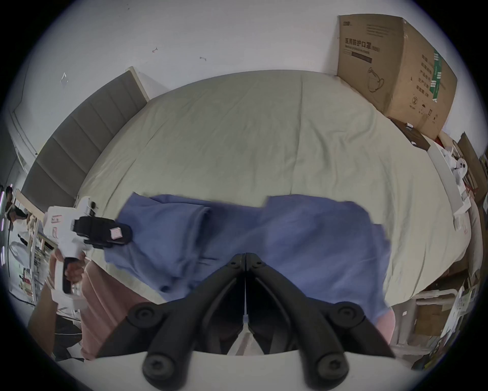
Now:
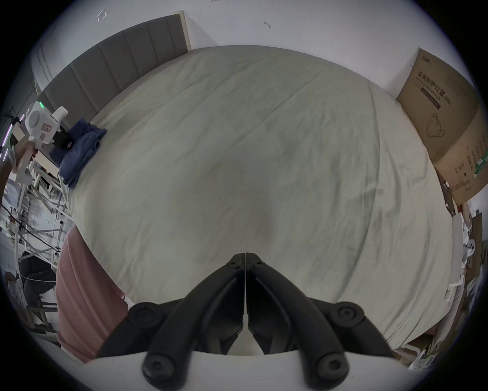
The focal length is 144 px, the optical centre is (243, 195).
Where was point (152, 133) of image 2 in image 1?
[133, 180]
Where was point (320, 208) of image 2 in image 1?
[242, 192]
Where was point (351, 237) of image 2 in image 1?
[273, 203]
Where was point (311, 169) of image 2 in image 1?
[234, 169]
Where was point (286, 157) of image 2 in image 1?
[216, 168]
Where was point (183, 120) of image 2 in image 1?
[151, 166]
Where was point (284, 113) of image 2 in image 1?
[215, 137]
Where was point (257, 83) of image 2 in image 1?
[197, 120]
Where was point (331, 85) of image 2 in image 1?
[259, 94]
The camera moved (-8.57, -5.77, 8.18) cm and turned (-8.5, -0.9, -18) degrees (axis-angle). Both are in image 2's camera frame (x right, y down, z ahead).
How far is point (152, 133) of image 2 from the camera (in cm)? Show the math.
Same point in image 1: (133, 180)
Lens distortion: too large to triangulate
Depth ≈ 23.1 cm
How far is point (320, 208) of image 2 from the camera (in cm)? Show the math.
Same point in image 1: (242, 192)
Lens distortion: too large to triangulate
Depth ≈ 16.2 cm
